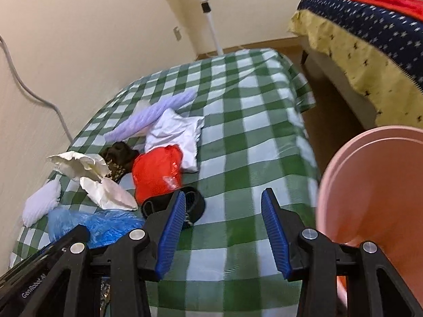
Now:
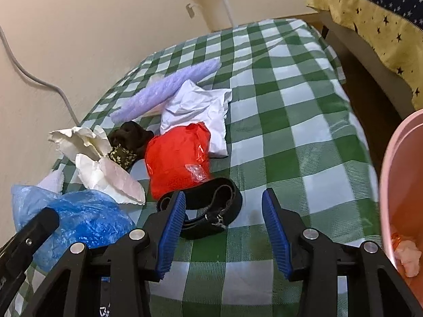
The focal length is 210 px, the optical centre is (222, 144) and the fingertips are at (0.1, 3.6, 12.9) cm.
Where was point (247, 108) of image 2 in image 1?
[215, 133]
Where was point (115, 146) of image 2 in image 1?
[107, 161]
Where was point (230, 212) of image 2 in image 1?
[195, 213]
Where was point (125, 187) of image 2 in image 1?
[122, 199]
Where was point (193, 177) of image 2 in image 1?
[168, 186]
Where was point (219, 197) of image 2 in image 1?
[186, 201]
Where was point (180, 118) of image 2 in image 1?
[161, 140]
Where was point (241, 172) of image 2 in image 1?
[206, 184]
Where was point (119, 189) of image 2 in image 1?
[119, 201]
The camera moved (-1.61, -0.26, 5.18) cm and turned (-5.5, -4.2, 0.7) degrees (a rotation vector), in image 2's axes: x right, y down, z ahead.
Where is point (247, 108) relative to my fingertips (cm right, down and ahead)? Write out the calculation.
In image 1: (215, 133)
Lens distortion: small
With the camera's turn undone = (215, 133) rotated by (5.5, 4.2, -0.7) degrees = (230, 113)
Shift in x = 230 - 247 = -17 px
Pixels from centre = 230 - 222 = 8 px
Depth = (focal length * move right - pixels from centre * move ahead) / shift = (210 * (-1.61) - 8 * 5.18) / (-17) = (-338.1 - 41.44) / (-17) = -379.54 / (-17) = 22.3 cm
Right of the camera ≈ 2.7 cm
Down from the camera ≈ -4.0 cm
Offset = (right, down, depth) - fingertips = (2.7, -4.0, 22.3) - (0.1, 3.6, 12.9) = (2.6, -7.6, 9.4) cm
If I closed now, would that point be between the fingertips? no
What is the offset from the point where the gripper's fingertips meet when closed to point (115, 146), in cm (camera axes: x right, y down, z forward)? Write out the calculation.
In image 1: (107, 161)
Lens distortion: too large to triangulate
Estimated depth ≈ 22.3 cm
Right of the camera ≈ -12.6 cm
Down from the camera ≈ 0.2 cm
Offset = (right, down, depth) - fingertips = (-12.6, 0.2, 22.3) - (0.1, 3.6, 12.9) = (-12.7, -3.4, 9.4) cm
If I closed now, would that point be between the fingertips? no
